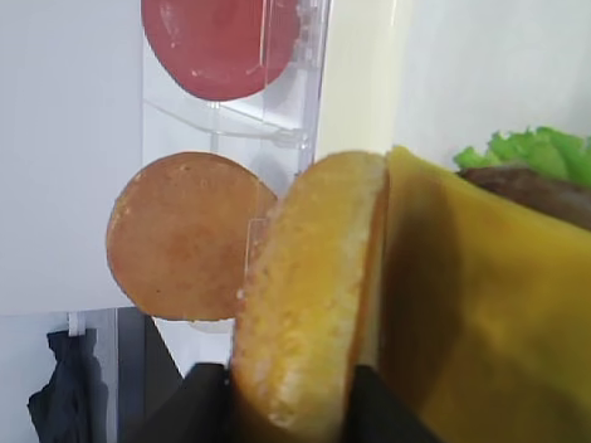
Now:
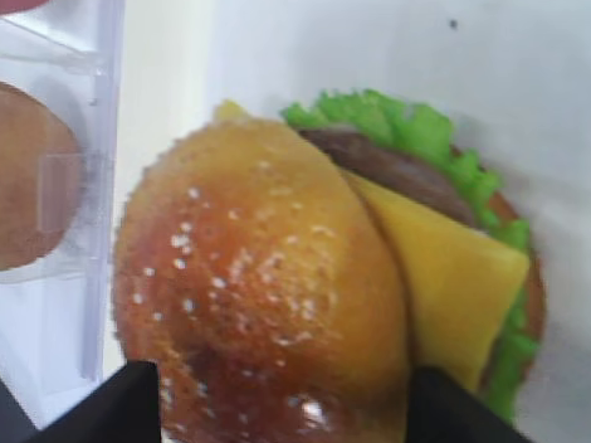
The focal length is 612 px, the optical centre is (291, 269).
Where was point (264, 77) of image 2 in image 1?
[446, 132]
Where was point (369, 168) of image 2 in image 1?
[533, 198]
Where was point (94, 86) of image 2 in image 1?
[299, 158]
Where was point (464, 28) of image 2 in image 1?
out of view
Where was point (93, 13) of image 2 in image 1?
[301, 94]
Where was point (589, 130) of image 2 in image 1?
out of view
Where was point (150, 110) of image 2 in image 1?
hidden
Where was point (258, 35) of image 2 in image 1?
[442, 94]
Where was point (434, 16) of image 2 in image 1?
out of view
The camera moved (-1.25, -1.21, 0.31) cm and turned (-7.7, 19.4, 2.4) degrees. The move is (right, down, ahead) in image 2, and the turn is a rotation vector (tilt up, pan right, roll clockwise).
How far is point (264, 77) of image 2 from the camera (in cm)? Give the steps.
In image 1: (446, 132)
Lens distortion: small
Without the rotation = (446, 132) rotated by (7.7, -19.4, -2.4) degrees = (229, 44)
Disparity in x = 229 - 264 = -35 px
Pixels from centre = 229 - 291 = -62 px
Depth = (focal length * move right - pixels from centre * move ahead) / disparity = (612 * (-1.25) - (-62) * 0.31) / (-35) = (-765 - (-19.22)) / (-35) = -745.78 / (-35) = 21.3 cm
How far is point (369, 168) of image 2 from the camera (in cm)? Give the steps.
In image 1: (533, 198)
Lens distortion: small
Without the rotation = (533, 198) rotated by (7.7, -19.4, -2.4) degrees = (312, 115)
Disparity in x = 312 - 369 = -57 px
Pixels from centre = 312 - 291 = 21 px
Depth = (focal length * move right - pixels from centre * move ahead) / disparity = (612 * (-1.25) - 21 * 0.31) / (-57) = (-765 - 6.51) / (-57) = -771.51 / (-57) = 13.5 cm
